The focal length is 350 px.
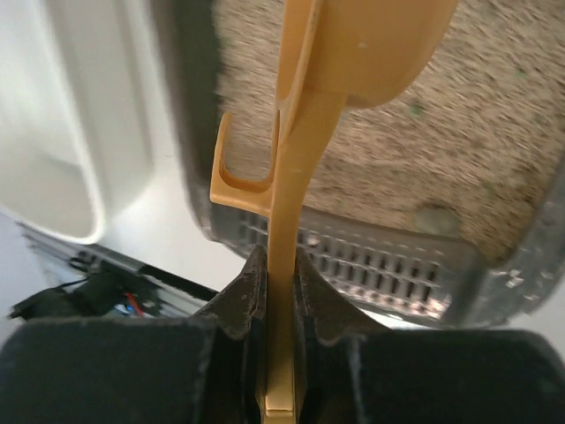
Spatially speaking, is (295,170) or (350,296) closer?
(295,170)

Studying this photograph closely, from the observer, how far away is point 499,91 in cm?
19.3

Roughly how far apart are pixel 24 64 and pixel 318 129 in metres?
0.522

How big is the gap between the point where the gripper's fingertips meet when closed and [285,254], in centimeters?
4.2

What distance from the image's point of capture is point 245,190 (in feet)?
0.382

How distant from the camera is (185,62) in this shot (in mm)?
242

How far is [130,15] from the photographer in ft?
1.057

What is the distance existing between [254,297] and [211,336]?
0.191 ft

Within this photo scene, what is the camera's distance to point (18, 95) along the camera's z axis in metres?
0.485

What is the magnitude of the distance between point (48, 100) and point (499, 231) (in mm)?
534

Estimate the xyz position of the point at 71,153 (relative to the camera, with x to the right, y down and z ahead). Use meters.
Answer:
(-0.303, -0.083, 0.483)

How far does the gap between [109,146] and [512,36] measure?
0.328 metres

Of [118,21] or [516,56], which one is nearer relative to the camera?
[516,56]

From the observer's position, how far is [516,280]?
0.171m

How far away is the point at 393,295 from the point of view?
0.742ft

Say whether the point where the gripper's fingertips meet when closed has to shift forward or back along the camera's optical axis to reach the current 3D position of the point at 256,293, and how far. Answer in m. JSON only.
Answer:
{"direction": "back", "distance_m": 0.050}

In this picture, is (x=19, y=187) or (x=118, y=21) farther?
(x=19, y=187)

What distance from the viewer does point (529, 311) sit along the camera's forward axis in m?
0.187

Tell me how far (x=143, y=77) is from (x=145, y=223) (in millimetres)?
201

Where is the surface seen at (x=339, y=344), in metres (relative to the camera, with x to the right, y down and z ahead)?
(0.006, 0.016, 0.041)

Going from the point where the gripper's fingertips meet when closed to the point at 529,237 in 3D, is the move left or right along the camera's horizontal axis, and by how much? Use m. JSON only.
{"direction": "right", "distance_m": 0.115}

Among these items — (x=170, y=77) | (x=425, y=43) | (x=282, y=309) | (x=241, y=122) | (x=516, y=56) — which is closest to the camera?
(x=425, y=43)

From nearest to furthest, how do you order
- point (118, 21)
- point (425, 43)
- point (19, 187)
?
1. point (425, 43)
2. point (118, 21)
3. point (19, 187)

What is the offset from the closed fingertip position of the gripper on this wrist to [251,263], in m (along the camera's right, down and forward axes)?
(-0.011, 0.003, -0.020)

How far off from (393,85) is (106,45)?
317 millimetres

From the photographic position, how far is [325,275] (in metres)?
0.249

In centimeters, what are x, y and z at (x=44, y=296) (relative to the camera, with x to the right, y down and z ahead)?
(-34.2, 12.0, 48.4)
